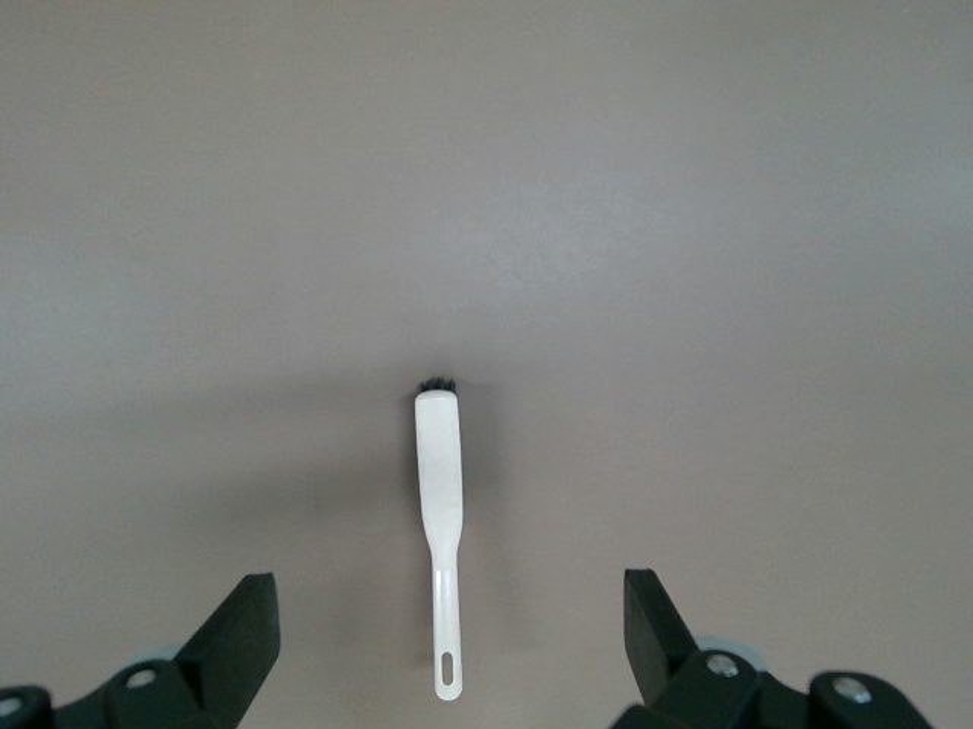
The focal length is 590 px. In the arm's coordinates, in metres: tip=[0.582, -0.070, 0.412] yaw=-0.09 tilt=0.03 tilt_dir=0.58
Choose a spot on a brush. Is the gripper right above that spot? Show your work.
Brush: at (437, 406)
Where the gripper would land: (464, 387)
Error right in the picture ≈ -0.024 m
Error up in the picture ≈ -0.009 m
Picture right, in the arm's axes = (cos(yaw), sin(yaw)) = (cos(-0.09), sin(-0.09)) = (0.996, -0.090)
Picture up, in the arm's axes = (-sin(yaw), cos(yaw)) = (0.090, 0.996)
Move = error right × picture right + error up × picture up = -0.024 × (0.996, -0.090) + (-0.009) × (0.090, 0.996) = (-0.025, -0.007) m
Target = tip + move = (0.582, -0.070) + (-0.025, -0.007) = (0.557, -0.077) m
Length of the move = √((-0.025)² + (-0.007)²) = 0.026 m
Lined up (within 0.02 m)? 0.026 ≥ 0.02, so no
